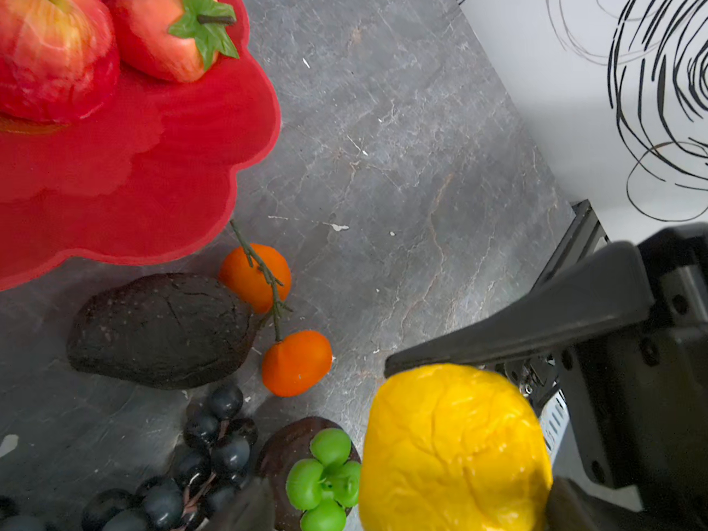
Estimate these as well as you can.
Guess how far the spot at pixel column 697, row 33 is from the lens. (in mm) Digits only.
418
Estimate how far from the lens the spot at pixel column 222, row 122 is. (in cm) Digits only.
26.7
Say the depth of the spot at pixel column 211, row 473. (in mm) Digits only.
204
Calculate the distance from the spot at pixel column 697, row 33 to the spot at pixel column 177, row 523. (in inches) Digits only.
27.3
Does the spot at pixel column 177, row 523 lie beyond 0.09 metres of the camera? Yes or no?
Yes.
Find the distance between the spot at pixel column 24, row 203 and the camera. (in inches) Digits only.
8.7
